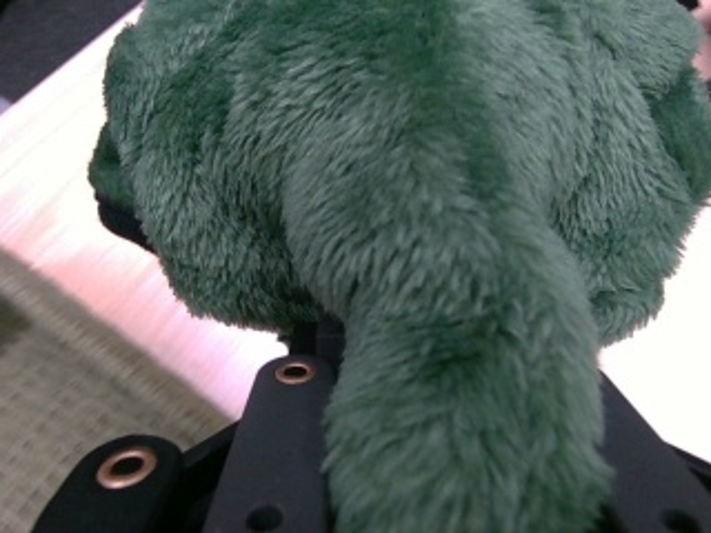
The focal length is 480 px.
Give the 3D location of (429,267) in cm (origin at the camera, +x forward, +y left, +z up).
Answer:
(6.6, -1.0, 0.0)

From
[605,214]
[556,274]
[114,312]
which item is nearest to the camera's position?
[556,274]

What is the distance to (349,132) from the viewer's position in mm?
74

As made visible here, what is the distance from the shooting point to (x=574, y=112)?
8.2 cm

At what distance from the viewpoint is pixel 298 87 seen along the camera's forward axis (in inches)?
3.10

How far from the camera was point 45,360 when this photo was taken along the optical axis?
0.29m

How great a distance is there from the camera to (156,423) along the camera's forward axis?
0.27 m

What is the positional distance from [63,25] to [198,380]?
160.3 cm

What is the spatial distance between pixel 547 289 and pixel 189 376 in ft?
0.86

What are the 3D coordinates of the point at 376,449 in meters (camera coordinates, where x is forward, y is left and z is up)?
(0.060, -0.003, -0.023)

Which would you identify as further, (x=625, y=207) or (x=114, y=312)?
(x=114, y=312)

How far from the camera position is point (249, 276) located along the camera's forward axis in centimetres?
9.2

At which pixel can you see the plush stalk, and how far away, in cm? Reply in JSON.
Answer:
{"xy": [461, 434], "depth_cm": 5.8}

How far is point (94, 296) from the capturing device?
0.31 meters

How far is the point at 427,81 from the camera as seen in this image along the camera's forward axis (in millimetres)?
73

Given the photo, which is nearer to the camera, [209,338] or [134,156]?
[134,156]

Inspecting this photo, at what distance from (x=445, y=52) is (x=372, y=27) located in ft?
0.04
